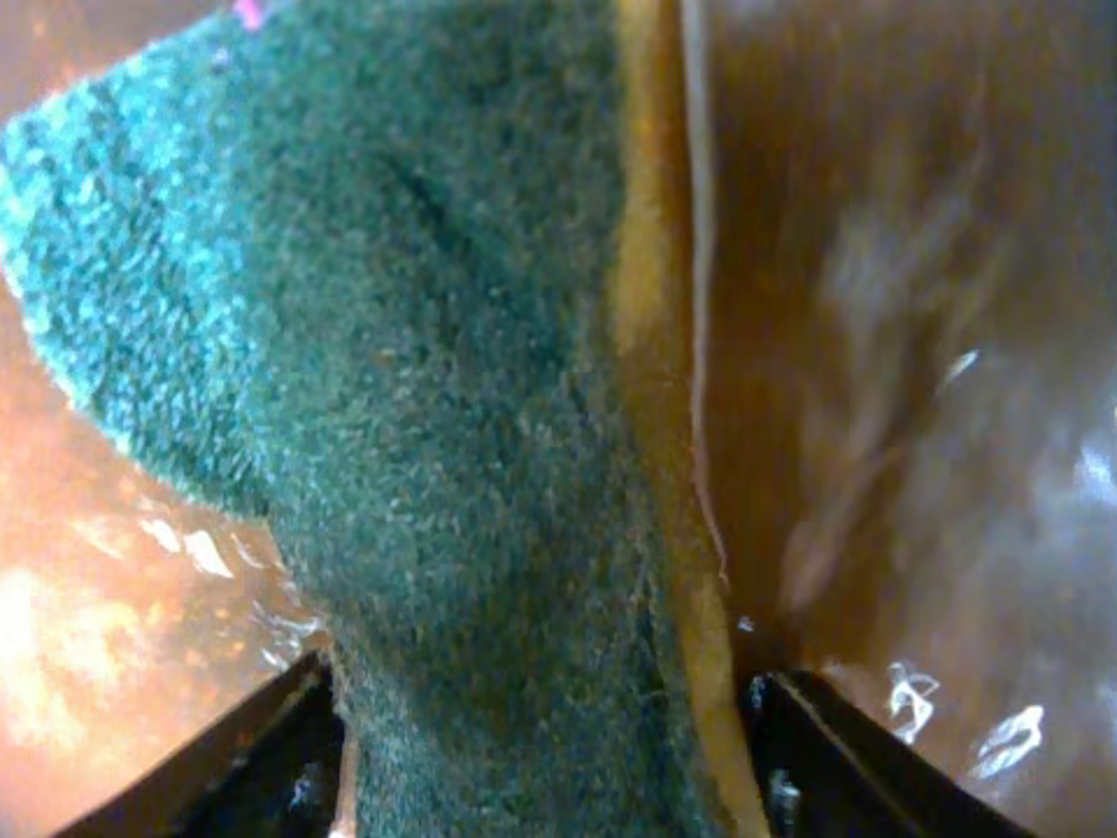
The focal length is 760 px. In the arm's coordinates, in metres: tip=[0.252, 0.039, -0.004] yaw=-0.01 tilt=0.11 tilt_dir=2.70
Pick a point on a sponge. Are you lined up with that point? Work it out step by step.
Sponge: pixel (336, 217)
Going straight down, the gripper lands at: (543, 693)
Error right in the image ≈ -0.018 m
Error up in the image ≈ 0.060 m
Image right, in the arm's axes = (cos(yaw), sin(yaw)) = (cos(-0.01), sin(-0.01)) = (1.000, -0.010)
Image up, in the arm's axes = (-sin(yaw), cos(yaw)) = (0.010, 1.000)
Move = error right × image right + error up × image up = -0.018 × (1.000, -0.010) + 0.060 × (0.010, 1.000) = (-0.017, 0.060) m
Goal = tip + move = (0.252, 0.039) + (-0.017, 0.060) = (0.235, 0.099) m
Length of the move = √((-0.017)² + 0.060²) = 0.062 m
Lined up (within 0.02 m)? 0.062 ≥ 0.02, so no
